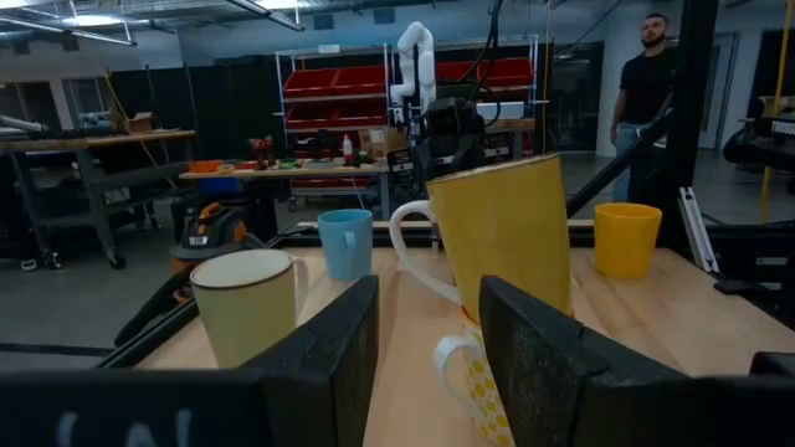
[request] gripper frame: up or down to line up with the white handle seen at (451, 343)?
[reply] down
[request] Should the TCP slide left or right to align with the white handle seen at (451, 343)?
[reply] right
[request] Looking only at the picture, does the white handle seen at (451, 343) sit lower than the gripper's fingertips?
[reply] yes
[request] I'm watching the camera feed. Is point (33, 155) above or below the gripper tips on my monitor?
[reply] above
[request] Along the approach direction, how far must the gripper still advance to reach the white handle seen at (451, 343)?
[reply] roughly 15.6 centimeters
